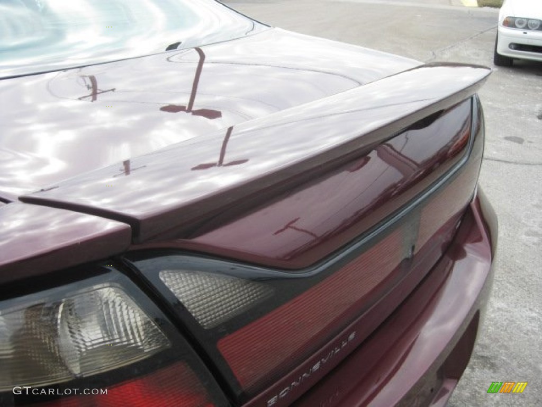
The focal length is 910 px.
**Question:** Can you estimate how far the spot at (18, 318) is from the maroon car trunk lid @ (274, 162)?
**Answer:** about 55.0 cm

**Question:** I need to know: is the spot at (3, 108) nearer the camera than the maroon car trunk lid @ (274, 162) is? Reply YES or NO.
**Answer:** NO

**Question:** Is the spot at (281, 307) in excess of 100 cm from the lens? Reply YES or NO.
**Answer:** YES

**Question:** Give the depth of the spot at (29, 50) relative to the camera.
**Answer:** about 243.9 cm

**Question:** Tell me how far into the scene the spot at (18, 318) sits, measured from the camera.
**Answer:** about 151.3 cm

